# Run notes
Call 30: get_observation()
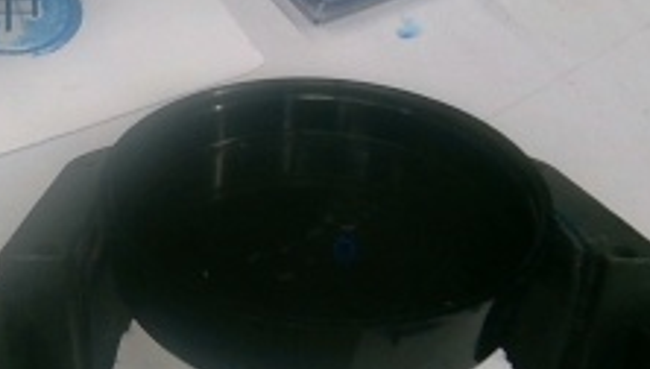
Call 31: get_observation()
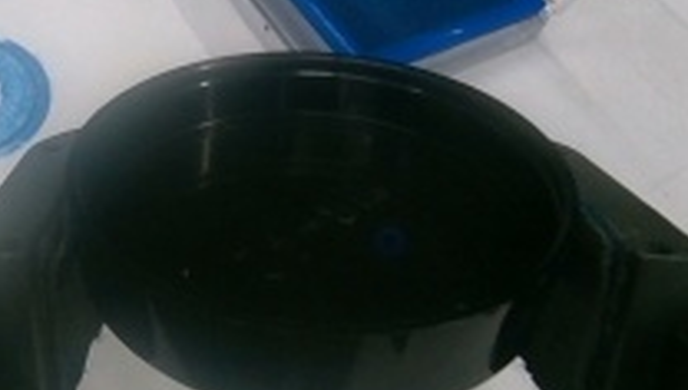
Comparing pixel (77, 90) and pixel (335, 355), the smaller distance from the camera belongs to pixel (335, 355).
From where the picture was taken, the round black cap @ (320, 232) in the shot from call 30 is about 11 cm away.
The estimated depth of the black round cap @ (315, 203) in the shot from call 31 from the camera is 11 cm.
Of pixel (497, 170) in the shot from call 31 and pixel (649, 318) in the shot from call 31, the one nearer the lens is pixel (649, 318) in the shot from call 31.
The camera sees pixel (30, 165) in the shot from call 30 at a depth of 17 cm.
